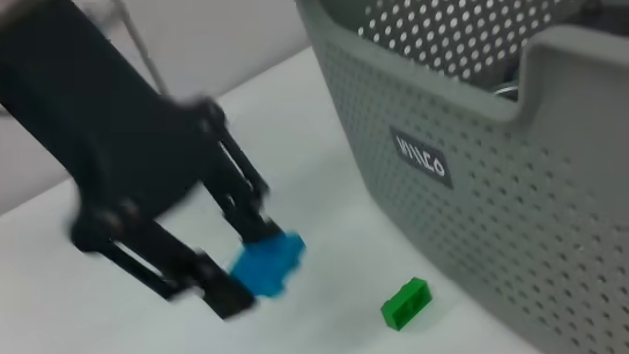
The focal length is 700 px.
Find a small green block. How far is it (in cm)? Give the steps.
Pixel: (404, 307)
Edge pixels: (387, 322), (427, 285)
Size in pixels = √((427 - 387)² + (322 - 285)²) = 54 px
Actual size ≈ 3.4 cm
Depth = focal length × actual size / size in pixels = 700 × 3.4 / 54 = 44.1 cm
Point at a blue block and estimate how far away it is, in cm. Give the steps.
Pixel: (265, 264)
Edge pixels: (251, 290), (285, 234)
Size in pixels = √((285 - 251)² + (290 - 234)²) = 66 px
Actual size ≈ 3.7 cm
Depth = focal length × actual size / size in pixels = 700 × 3.7 / 66 = 39.2 cm
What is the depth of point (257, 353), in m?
0.452
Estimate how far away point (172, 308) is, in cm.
52.5
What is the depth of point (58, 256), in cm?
65.7
